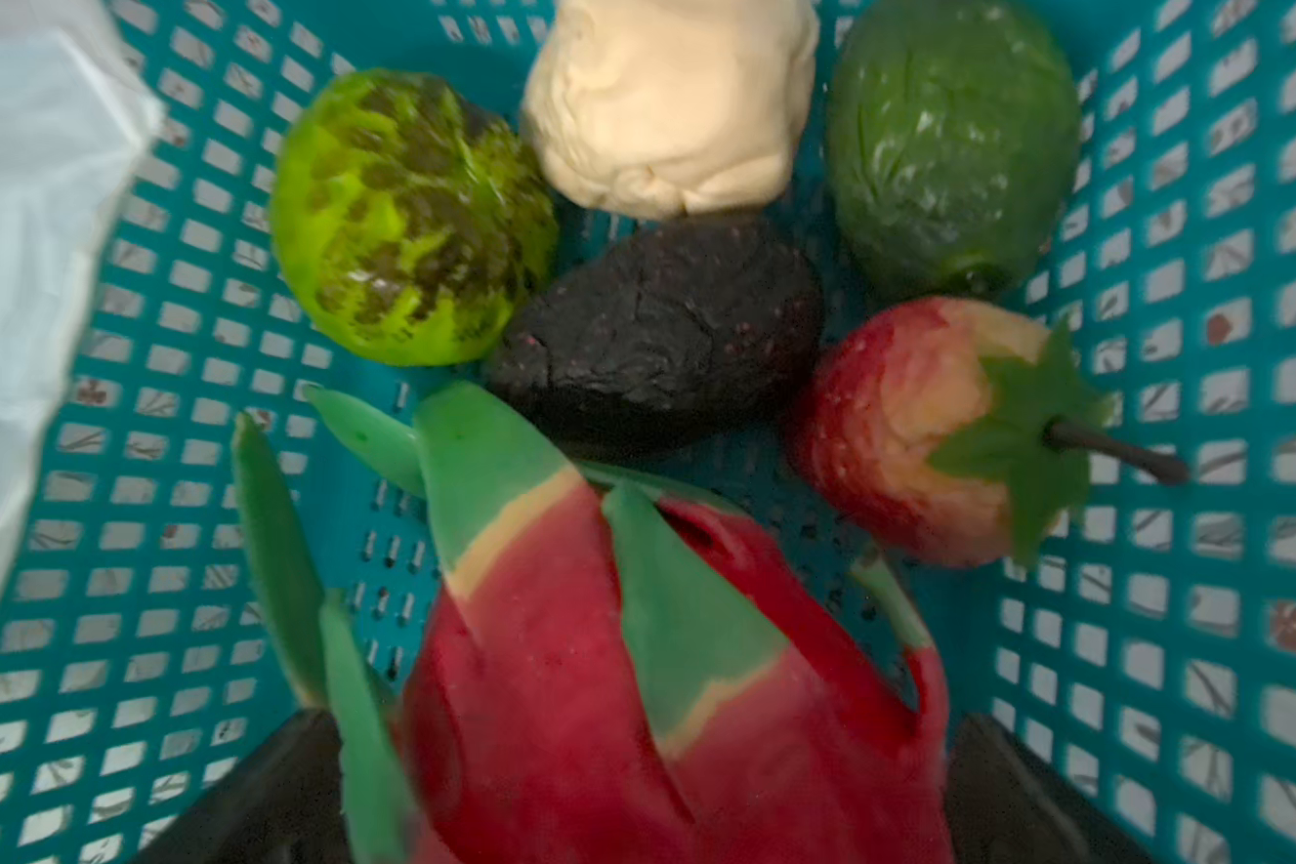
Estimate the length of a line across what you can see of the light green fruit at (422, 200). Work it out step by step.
Actual span ~ 6.8 cm
Edge pixels: (318, 327), (493, 115)
Apparent span = sqrt((493 - 318)**2 + (327 - 115)**2) = 275 px
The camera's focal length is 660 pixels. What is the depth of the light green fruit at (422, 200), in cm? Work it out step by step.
Depth = focal length * actual span / apparent span = 660 * 6.8 / 275 = 16.3 cm
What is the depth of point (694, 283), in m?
0.14
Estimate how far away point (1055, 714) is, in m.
0.13
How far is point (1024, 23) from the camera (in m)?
0.14
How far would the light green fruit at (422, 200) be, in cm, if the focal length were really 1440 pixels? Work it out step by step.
Depth = focal length * actual span / apparent span = 1440 * 6.8 / 275 = 35.6 cm
